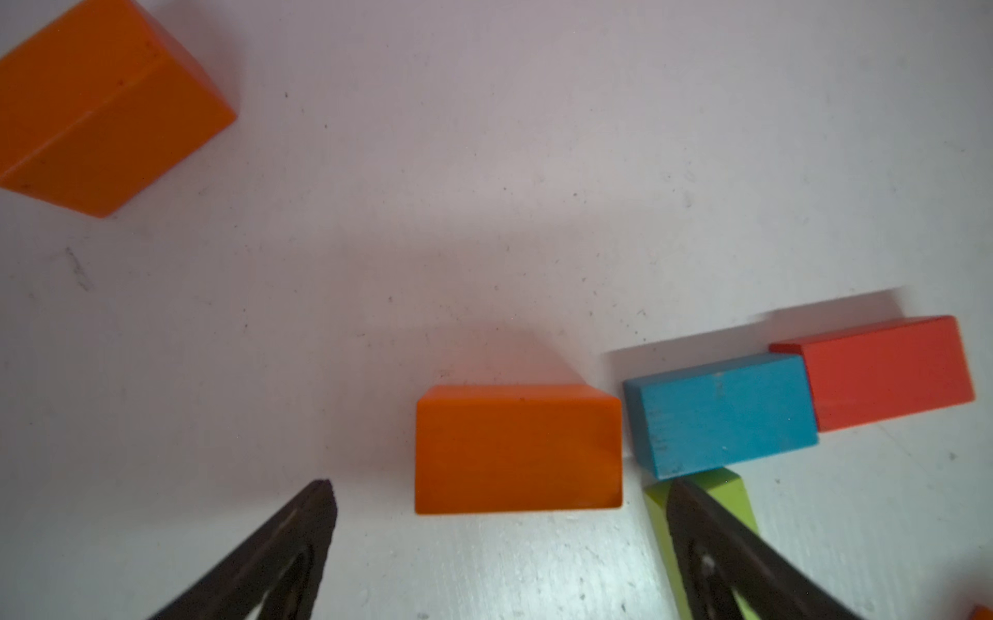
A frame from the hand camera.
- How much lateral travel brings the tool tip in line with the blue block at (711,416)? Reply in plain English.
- 7.2 cm right to line up with the blue block at (711,416).
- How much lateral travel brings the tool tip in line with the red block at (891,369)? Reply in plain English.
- 13.8 cm right to line up with the red block at (891,369).
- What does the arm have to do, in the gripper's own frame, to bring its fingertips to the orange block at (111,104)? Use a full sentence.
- Move the gripper 11.3 cm left, 9.1 cm up and 5.3 cm forward.
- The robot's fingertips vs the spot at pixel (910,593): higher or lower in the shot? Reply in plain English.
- In the shot, the robot's fingertips appear higher than the spot at pixel (910,593).
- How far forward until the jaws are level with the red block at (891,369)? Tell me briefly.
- 3.7 cm from the fingertips.
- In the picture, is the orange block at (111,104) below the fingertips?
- No.
